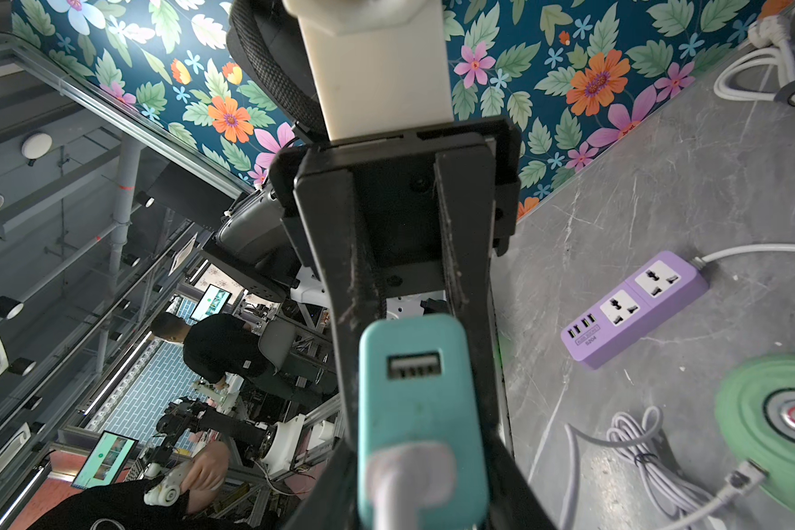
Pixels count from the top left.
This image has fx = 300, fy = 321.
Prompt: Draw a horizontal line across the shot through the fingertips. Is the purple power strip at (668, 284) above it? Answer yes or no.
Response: yes

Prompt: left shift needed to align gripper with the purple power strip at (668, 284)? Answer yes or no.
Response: no

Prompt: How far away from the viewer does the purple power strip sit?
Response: 33.6 cm

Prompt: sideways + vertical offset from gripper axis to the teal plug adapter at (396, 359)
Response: 0.4 cm to the left and 3.5 cm up

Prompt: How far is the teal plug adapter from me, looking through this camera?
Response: 7.3 cm

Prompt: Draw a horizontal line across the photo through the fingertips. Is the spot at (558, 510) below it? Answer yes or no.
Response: yes

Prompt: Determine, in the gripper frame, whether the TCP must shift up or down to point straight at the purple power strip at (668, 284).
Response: down

